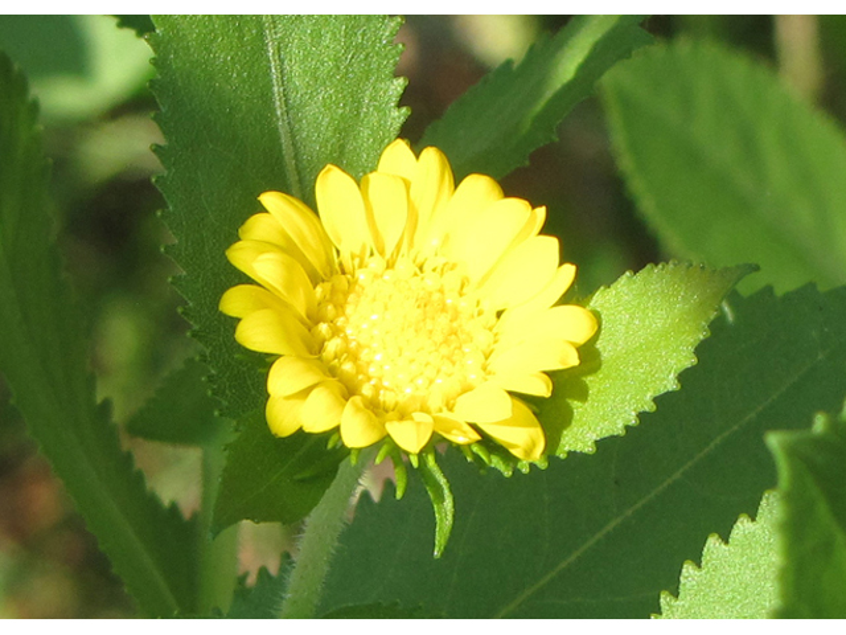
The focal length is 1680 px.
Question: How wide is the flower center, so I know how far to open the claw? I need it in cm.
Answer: For the flower center, the width is 1.9 cm.

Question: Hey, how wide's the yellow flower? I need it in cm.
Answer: From the image, the width of the yellow flower is estimated at 3.9 cm.

